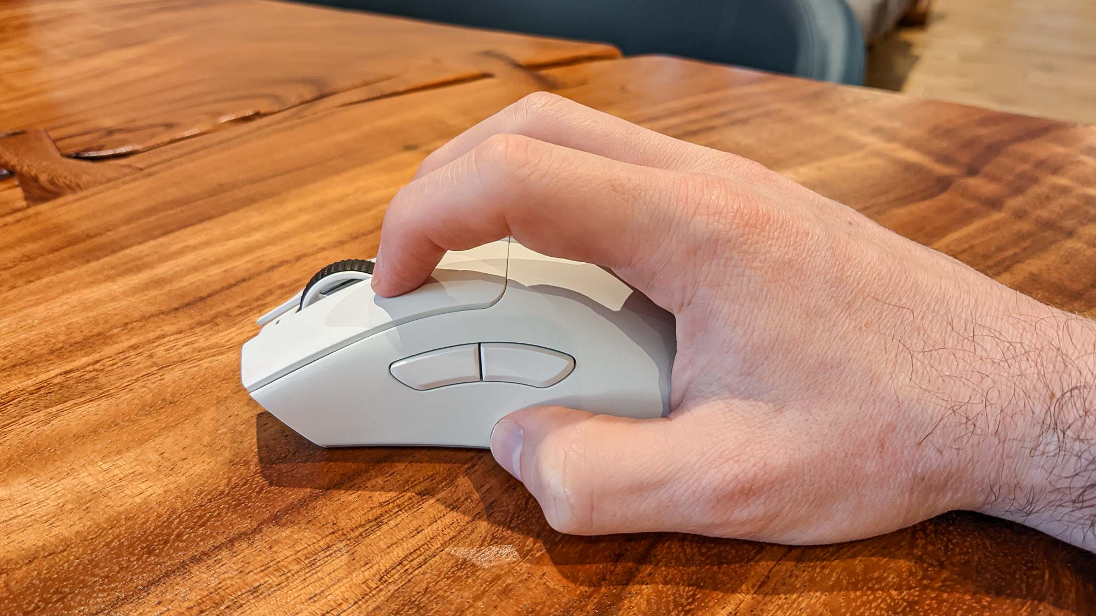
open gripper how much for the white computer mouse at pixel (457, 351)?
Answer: 0.053 m
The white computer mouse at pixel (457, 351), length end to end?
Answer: 0.118 m
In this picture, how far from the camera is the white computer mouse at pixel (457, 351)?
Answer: 0.250 m
